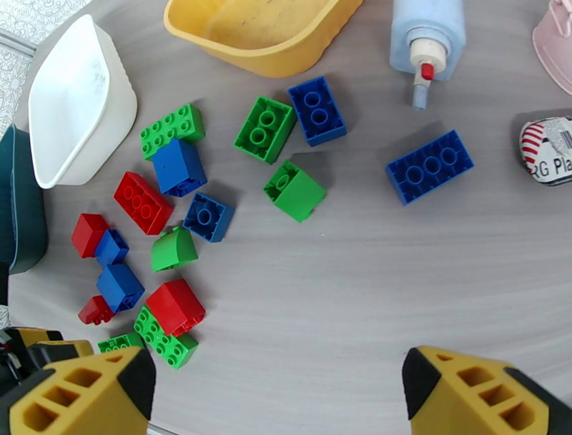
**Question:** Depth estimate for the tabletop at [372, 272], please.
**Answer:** 222 millimetres

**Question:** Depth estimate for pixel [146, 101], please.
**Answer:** 290 millimetres

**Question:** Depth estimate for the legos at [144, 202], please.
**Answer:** 260 millimetres

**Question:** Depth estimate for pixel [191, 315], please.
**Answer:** 237 millimetres

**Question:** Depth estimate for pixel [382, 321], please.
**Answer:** 218 millimetres

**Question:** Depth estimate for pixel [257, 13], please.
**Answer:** 254 millimetres

